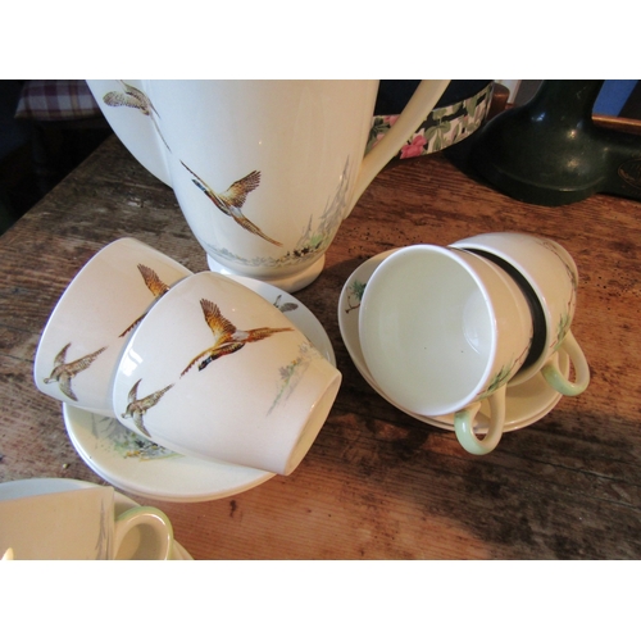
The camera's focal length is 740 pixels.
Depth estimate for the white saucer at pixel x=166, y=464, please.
33.9 centimetres

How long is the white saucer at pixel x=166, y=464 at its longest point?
12.0 centimetres

